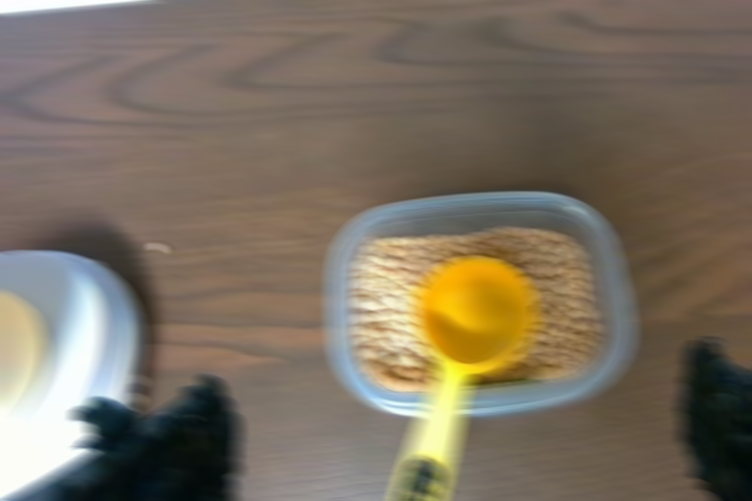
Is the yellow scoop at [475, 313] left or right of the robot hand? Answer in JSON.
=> {"value": "right"}
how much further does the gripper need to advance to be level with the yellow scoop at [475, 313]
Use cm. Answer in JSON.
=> {"value_cm": 14.4}
